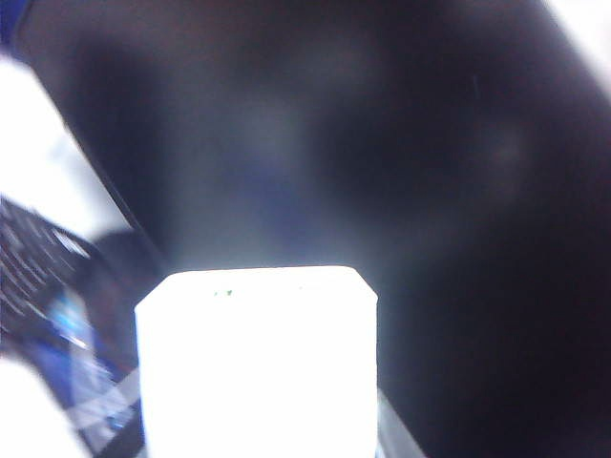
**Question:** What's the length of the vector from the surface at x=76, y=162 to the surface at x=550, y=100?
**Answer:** 558 millimetres

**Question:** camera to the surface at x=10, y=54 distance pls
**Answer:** 597 millimetres

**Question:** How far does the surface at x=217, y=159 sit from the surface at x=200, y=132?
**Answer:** 26 millimetres

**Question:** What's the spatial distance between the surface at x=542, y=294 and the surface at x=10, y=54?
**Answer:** 704 millimetres

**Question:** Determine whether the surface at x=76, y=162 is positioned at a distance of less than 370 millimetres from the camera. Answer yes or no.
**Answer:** no

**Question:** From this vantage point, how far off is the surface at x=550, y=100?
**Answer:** 230 millimetres

